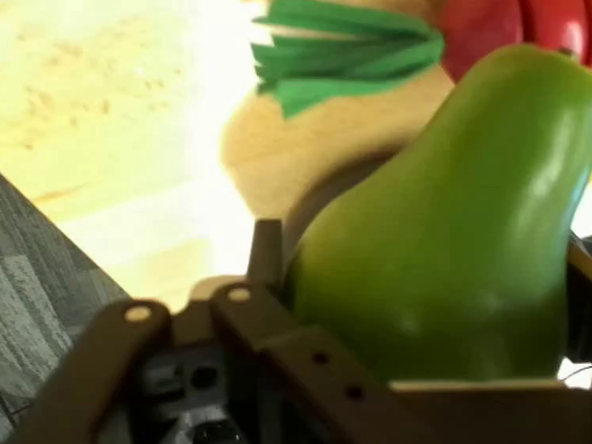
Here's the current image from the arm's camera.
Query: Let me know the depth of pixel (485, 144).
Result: 12.4 cm
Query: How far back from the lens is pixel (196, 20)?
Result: 20.7 cm
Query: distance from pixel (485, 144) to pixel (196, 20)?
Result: 12.5 cm
